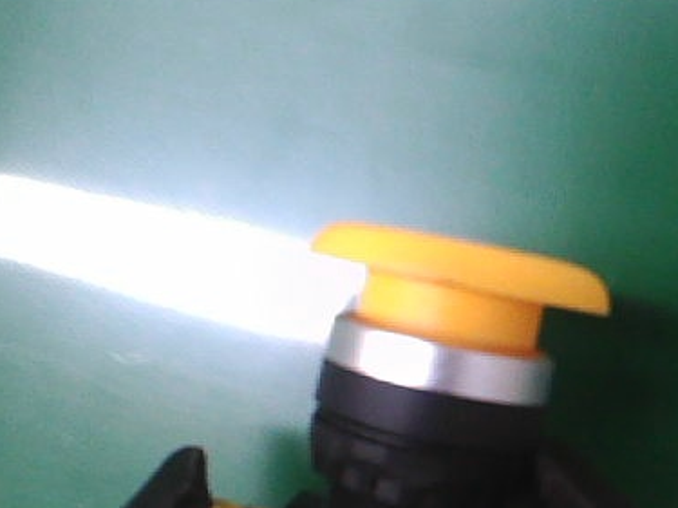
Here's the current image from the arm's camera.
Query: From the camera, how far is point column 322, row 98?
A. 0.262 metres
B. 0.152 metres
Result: B
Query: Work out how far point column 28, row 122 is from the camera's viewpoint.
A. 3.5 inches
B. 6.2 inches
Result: B
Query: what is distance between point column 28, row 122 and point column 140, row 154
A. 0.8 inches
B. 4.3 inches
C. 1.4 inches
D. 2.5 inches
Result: A
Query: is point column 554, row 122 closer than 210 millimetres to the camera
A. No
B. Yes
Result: B
